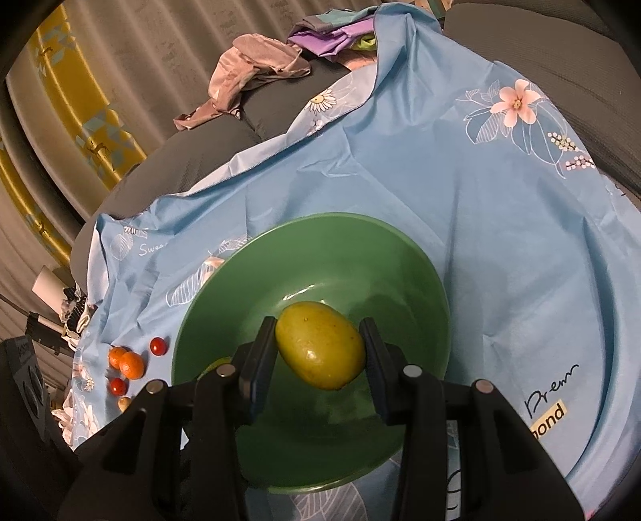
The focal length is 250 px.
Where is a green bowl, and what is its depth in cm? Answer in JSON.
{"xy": [312, 438], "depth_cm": 15.2}
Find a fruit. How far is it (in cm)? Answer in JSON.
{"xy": [321, 346], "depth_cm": 9.5}
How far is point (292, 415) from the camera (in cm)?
17.2
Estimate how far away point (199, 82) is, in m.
0.667
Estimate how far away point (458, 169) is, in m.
0.292
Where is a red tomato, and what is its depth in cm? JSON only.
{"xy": [159, 348], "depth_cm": 27.7}
